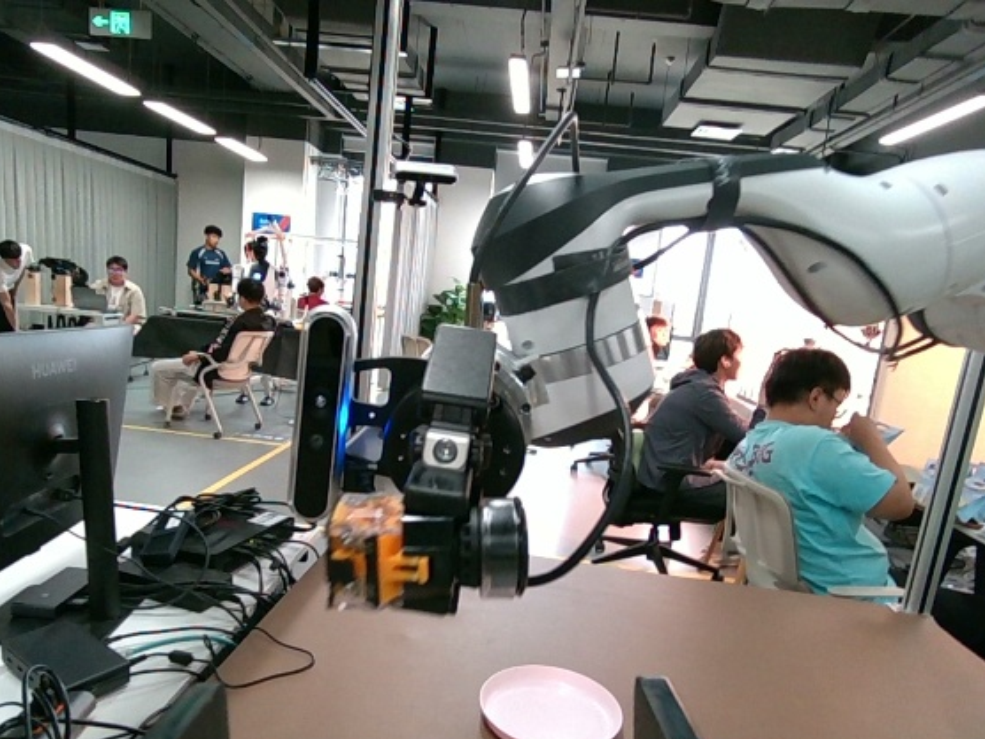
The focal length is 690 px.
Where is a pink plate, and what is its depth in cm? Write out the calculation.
Position in the image: (551, 707)
Endpoints: (479, 703), (623, 723)
Apparent size = sqrt((623 - 479)^2 + (723 - 703)^2) = 145 px
Physical size: about 18.6 cm
Distance = focal length * physical size / apparent size = 690 * 18.6 / 145 = 88.5 cm
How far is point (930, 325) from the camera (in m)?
0.50
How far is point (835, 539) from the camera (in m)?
1.99
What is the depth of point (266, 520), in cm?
141.1
